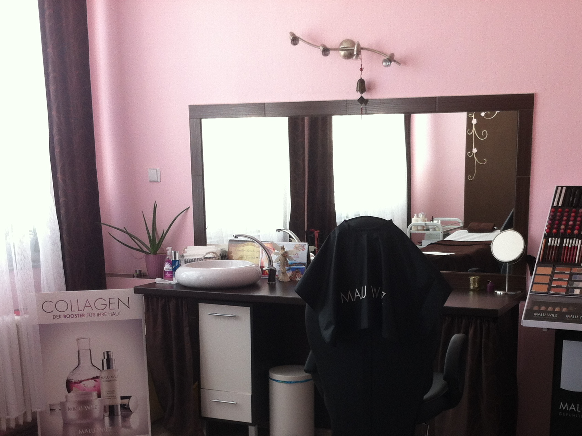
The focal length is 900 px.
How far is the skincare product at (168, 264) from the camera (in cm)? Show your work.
Endpoints: (168, 246), (168, 281)
Actual size ≈ 19.2 cm
Apparent size = 281 - 246 = 35 px
Distance = focal length × actual size / apparent size = 900 × 19.2 / 35 = 493.7 cm
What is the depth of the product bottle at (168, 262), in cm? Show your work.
Endpoints: (168, 246), (168, 281)
Actual size ≈ 19.2 cm
Apparent size = 281 - 246 = 35 px
Distance = focal length × actual size / apparent size = 900 × 19.2 / 35 = 493.7 cm
